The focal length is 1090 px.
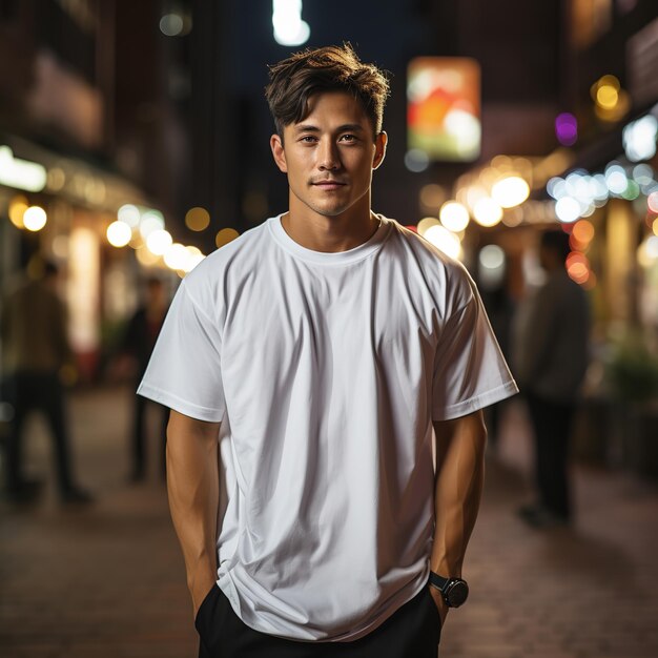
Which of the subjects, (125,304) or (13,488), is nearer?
(13,488)

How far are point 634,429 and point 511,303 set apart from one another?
234 cm

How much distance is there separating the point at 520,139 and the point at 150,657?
30496mm

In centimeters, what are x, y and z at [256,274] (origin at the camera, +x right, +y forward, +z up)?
(-16, 248, 12)

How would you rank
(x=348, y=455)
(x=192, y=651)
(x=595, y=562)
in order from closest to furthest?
1. (x=348, y=455)
2. (x=192, y=651)
3. (x=595, y=562)

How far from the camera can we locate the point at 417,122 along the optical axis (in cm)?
3597

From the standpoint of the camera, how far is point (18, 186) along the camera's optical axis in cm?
1367

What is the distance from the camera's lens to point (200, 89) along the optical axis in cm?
6819

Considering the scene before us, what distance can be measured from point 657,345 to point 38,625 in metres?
11.0

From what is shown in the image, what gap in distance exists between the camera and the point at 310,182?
8.11ft

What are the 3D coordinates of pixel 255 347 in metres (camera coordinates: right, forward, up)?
(-0.16, 2.42, -0.04)

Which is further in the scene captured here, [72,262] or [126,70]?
[126,70]

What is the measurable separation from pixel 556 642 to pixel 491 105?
34.6 m

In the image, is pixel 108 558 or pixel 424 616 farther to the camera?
pixel 108 558

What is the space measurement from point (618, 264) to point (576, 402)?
11.2 meters

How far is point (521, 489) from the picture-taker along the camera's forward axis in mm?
9555

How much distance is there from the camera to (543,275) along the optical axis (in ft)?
26.2

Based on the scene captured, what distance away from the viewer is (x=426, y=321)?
2477 millimetres

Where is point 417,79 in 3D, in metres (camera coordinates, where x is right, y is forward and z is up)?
(2.80, 34.28, 7.86)

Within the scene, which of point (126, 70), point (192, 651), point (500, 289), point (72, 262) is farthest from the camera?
point (126, 70)

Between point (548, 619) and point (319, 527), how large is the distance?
3.48 metres

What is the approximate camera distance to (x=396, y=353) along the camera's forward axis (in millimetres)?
2438

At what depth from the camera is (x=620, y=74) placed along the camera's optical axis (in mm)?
18078
